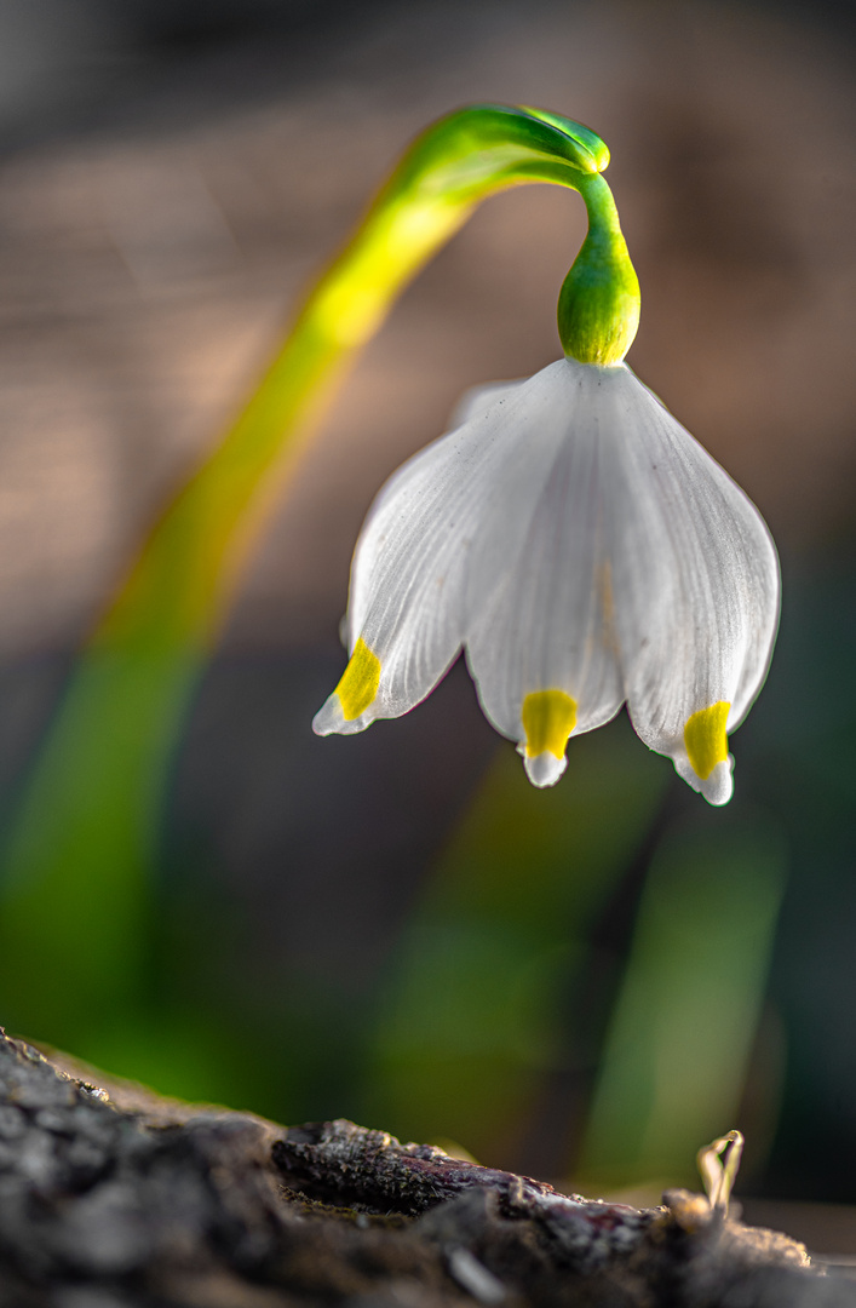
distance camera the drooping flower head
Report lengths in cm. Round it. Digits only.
7

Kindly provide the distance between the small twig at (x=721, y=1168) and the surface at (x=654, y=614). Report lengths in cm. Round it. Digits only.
3

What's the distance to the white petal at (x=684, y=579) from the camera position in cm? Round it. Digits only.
7

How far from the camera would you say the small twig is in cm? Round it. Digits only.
7

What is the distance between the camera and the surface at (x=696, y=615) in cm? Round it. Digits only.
7

